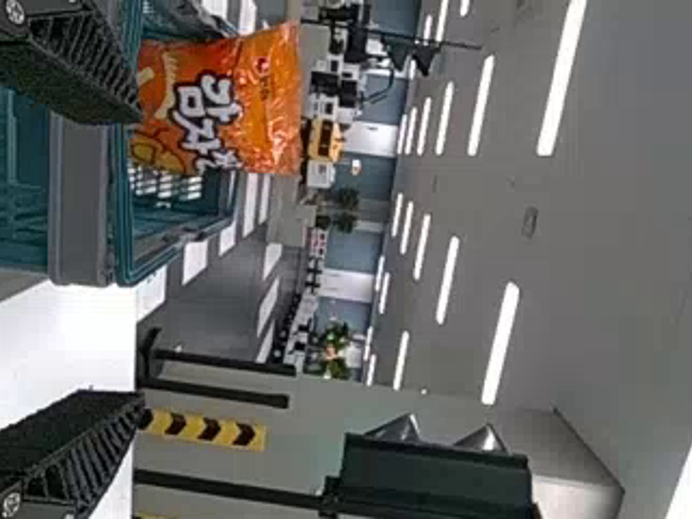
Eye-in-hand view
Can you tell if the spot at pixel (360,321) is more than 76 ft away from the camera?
no
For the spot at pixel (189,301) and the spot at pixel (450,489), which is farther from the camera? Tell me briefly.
Probably the spot at pixel (189,301).
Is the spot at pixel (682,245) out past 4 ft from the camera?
yes
